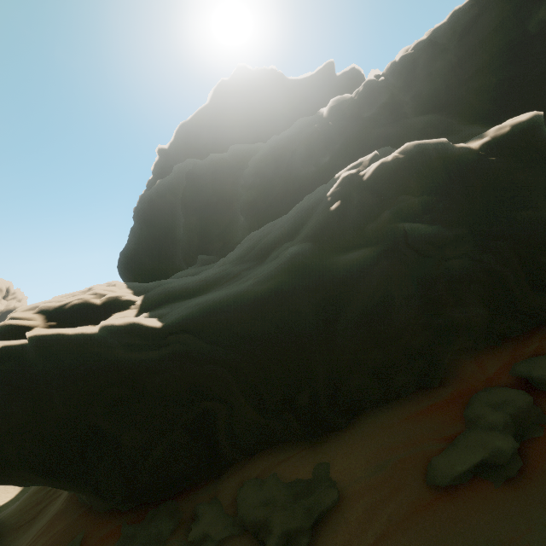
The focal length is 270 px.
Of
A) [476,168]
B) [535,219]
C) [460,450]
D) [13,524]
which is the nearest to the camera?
[460,450]

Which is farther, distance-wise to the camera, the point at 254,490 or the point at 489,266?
the point at 489,266

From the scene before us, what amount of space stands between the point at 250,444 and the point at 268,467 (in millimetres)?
1158

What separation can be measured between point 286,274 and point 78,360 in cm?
808

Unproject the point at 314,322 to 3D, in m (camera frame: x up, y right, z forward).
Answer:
(-1.59, 1.31, 8.67)

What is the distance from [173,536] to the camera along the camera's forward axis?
934 centimetres

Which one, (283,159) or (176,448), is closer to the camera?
(176,448)

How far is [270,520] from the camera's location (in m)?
7.82

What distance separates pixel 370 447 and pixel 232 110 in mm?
49118

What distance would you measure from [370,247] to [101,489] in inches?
517

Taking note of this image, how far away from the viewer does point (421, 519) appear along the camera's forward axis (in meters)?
6.34

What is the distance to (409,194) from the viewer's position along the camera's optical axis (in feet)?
36.5

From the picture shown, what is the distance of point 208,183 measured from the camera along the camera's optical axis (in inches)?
1091

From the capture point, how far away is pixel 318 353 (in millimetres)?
8594

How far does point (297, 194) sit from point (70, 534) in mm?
22624

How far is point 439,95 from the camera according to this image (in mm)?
19953

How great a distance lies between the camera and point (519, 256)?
947 centimetres

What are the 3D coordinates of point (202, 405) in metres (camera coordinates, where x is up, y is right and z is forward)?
(-5.35, -2.84, 11.02)

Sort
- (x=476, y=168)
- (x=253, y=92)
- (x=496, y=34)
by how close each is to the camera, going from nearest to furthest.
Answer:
(x=476, y=168), (x=496, y=34), (x=253, y=92)

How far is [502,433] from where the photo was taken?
24.3 feet

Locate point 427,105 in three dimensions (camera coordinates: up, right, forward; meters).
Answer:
(12.51, 11.56, 20.38)

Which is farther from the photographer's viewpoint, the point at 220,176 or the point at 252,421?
the point at 220,176

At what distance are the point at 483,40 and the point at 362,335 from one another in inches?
850
